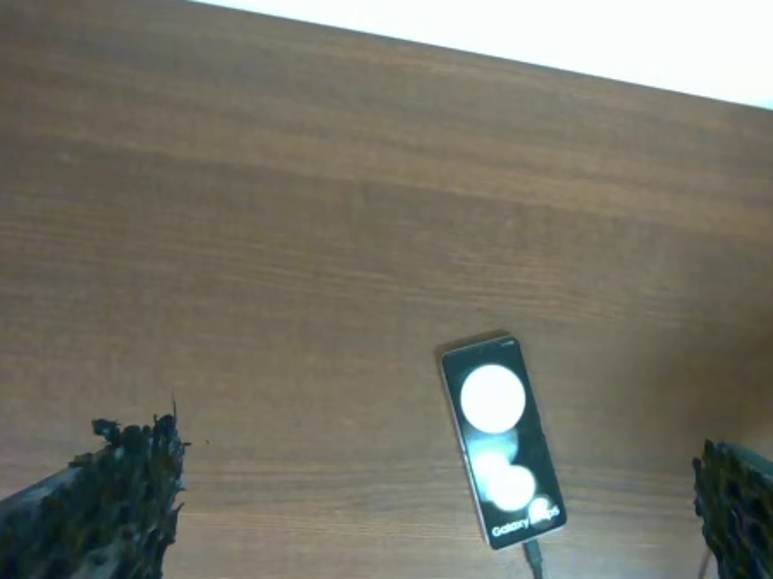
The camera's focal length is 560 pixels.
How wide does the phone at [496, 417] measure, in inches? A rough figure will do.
3 in
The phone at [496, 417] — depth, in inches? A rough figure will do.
19 in
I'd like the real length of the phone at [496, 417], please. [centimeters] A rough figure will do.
16 cm
